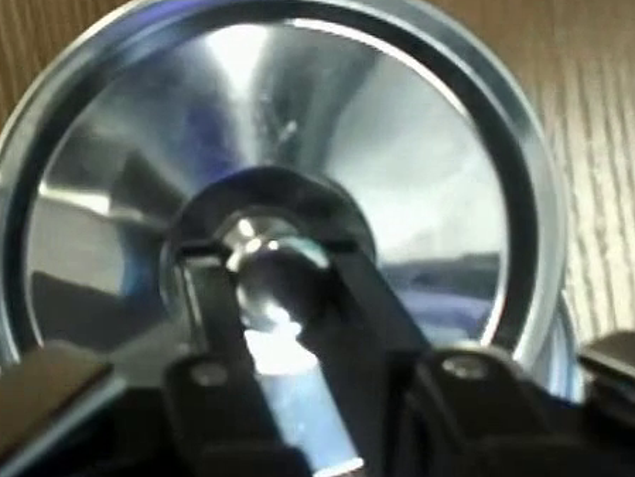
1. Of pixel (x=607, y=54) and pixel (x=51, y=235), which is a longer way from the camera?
pixel (x=607, y=54)
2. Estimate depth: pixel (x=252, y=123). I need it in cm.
17.6 cm
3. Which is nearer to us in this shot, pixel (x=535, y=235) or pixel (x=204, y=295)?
pixel (x=204, y=295)
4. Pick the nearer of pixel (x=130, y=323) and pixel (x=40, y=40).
pixel (x=130, y=323)
